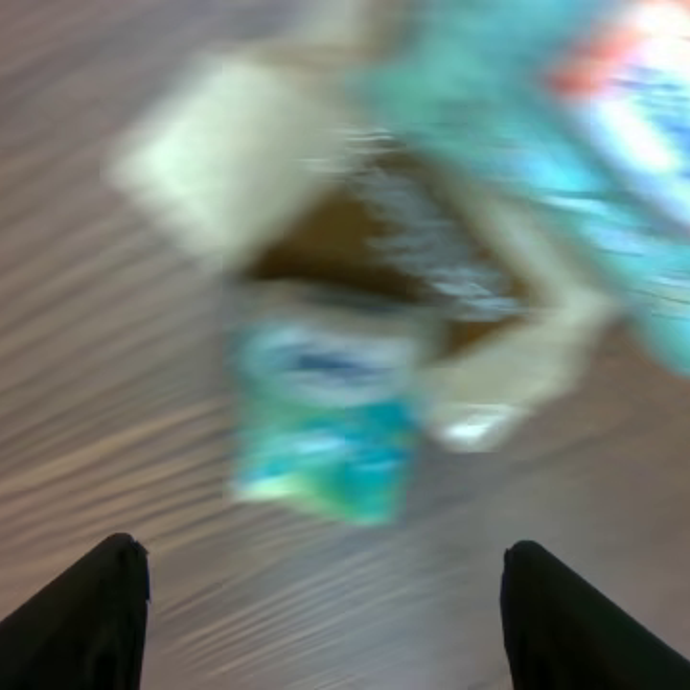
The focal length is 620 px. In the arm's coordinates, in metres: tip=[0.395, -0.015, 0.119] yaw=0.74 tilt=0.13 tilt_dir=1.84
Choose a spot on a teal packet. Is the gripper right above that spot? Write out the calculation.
Teal packet: pixel (334, 345)
Going straight down, the gripper lands at: (322, 376)
Gap right in the picture ≈ 0.004 m
Gap up in the picture ≈ 0.010 m
Picture right, in the arm's axes = (cos(yaw), sin(yaw)) = (cos(0.74), sin(0.74)) = (0.738, 0.674)
Picture up, in the arm's axes = (-sin(yaw), cos(yaw)) = (-0.674, 0.738)
Move = gap right × picture right + gap up × picture up = 0.004 × (0.738, 0.674) + 0.010 × (-0.674, 0.738) = (-0.004, 0.010) m
Goal = tip + move = (0.395, -0.015) + (-0.004, 0.010) = (0.391, -0.005) m
Length of the move = √((-0.004)² + 0.010²) = 0.011 m
Lined up (within 0.02 m)? 0.011 < 0.02, so yes
